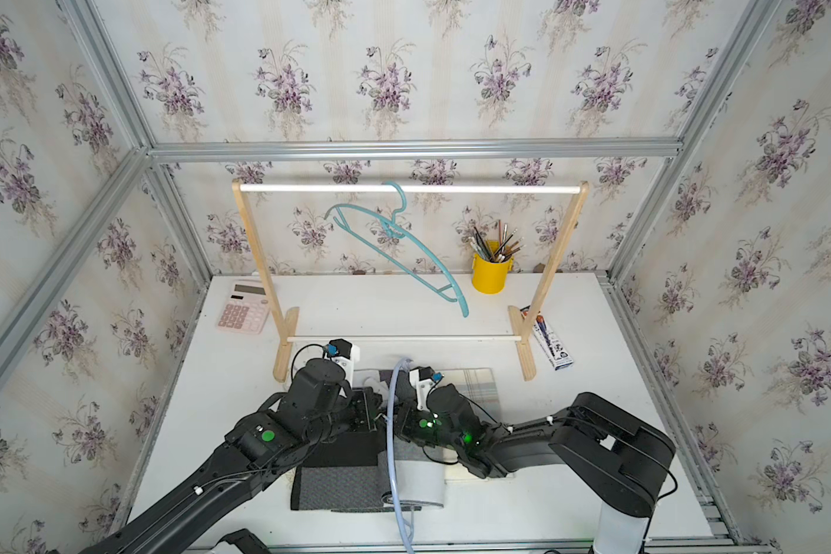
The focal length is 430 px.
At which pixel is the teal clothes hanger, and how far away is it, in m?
(441, 292), 0.819 m
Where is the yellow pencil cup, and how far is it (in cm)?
(489, 277), 116.7 cm
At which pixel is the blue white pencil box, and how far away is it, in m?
(559, 356), 1.045 m
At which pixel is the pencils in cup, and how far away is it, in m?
(506, 245), 1.141 m
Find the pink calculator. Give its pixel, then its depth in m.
(244, 308), 1.129 m
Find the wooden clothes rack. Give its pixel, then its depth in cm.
(521, 325), 110.4 cm
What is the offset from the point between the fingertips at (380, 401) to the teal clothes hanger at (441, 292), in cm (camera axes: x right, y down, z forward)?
11.3, -19.7, 5.5
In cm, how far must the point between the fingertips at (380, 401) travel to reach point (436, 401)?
10.4
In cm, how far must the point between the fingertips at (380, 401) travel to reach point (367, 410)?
10.9
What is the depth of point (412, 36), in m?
0.828
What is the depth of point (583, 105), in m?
0.929
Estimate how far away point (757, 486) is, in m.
0.810
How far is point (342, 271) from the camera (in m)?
1.269
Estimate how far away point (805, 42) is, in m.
0.714
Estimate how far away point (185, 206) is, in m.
1.090
